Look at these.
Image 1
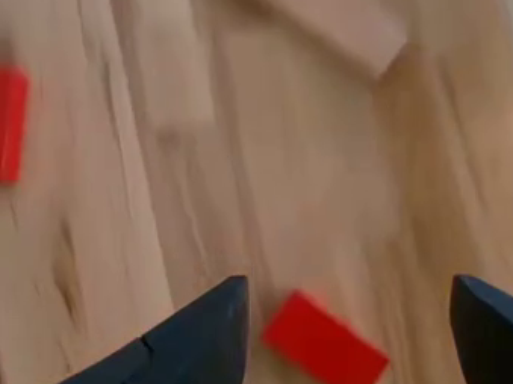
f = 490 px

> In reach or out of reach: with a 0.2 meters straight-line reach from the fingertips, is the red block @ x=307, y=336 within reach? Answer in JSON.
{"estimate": true}
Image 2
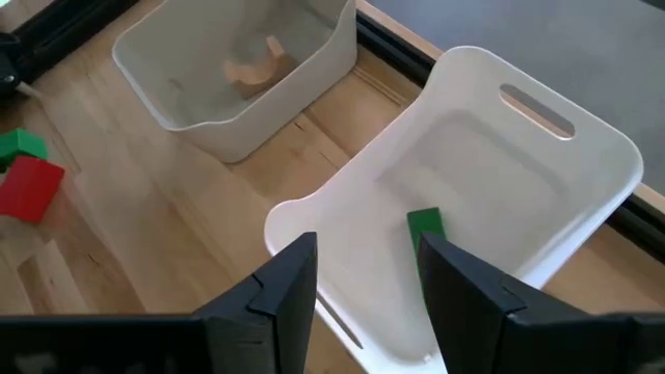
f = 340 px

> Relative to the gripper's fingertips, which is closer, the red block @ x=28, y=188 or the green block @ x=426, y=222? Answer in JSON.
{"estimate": "green block"}
